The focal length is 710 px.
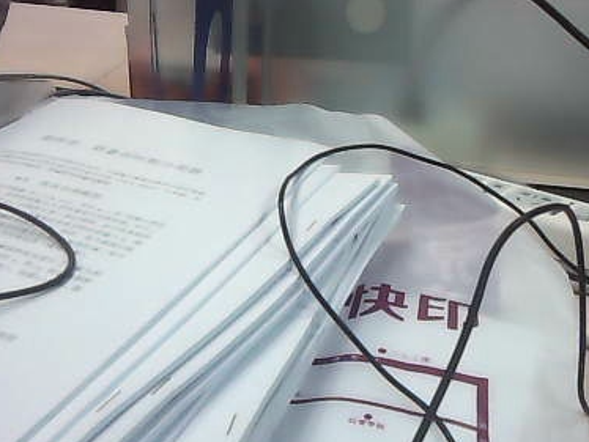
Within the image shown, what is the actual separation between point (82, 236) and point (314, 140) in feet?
0.615

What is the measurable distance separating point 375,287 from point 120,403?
193 mm

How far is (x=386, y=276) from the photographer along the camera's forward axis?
1.357ft

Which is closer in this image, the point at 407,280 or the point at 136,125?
the point at 407,280

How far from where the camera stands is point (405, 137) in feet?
1.658

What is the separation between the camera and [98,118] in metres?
0.487

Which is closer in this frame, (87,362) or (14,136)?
(87,362)

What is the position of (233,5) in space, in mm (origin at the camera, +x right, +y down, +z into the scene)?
(-41, -150, 514)

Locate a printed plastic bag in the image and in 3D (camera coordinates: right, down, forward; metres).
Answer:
[432,434], at (0.059, 0.092, 0.299)

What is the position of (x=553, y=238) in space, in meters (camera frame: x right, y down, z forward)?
(0.176, 0.012, 0.475)

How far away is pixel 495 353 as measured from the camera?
35.5 cm

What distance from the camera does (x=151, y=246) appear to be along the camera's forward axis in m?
0.337

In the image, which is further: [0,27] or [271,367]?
[0,27]

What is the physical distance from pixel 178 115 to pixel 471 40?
11.31 inches

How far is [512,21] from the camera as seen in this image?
2.076 ft

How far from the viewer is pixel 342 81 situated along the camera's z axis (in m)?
0.674

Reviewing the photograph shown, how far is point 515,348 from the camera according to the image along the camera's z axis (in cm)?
36.1

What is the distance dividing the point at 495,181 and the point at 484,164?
6.33 inches
